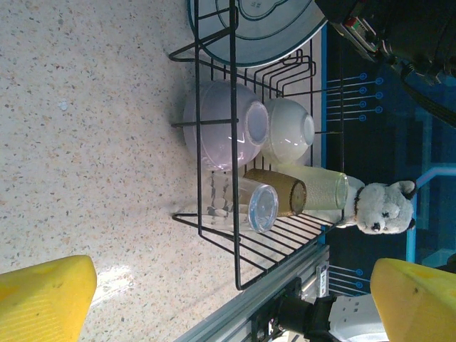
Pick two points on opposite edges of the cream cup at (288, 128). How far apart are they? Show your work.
True size ~ 10.3 cm
Opposite edges: (286, 164), (290, 100)
Apparent size = sqrt((290 - 286)**2 + (164 - 100)**2) = 64 px
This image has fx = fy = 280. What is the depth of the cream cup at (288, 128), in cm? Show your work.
Distance = focal length * true size / apparent size = 280 * 10.3 / 64 = 45.1 cm
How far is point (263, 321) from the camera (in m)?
0.514
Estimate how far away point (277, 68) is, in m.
0.535
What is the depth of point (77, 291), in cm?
8.4
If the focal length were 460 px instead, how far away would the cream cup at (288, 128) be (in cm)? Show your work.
Distance = focal length * true size / apparent size = 460 * 10.3 / 64 = 74.0 cm
